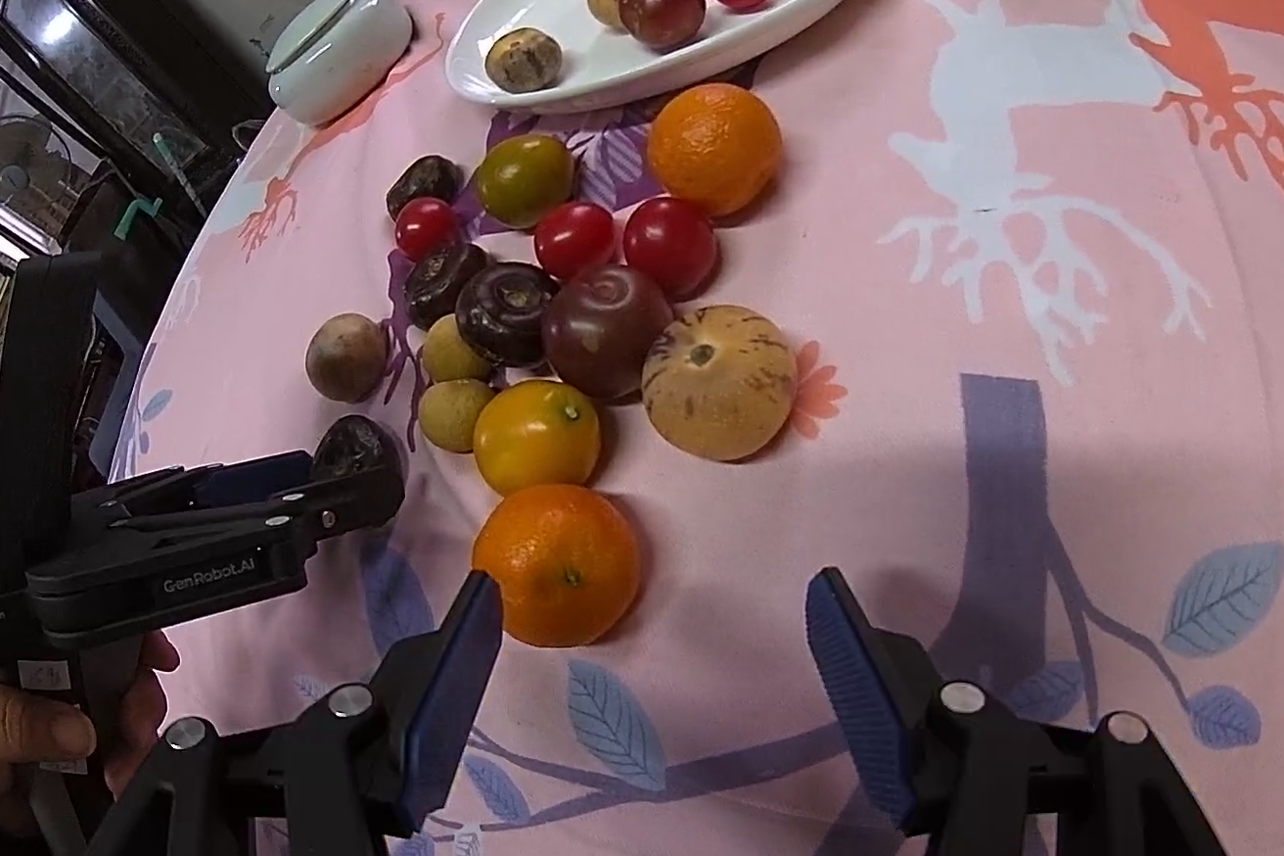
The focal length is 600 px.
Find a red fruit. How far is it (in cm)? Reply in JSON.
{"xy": [575, 237], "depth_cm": 20.5}
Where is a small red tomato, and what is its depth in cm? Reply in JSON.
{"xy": [667, 241], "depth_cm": 18.2}
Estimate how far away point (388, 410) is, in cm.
24.3
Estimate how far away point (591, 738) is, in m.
0.159
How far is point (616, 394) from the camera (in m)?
0.182
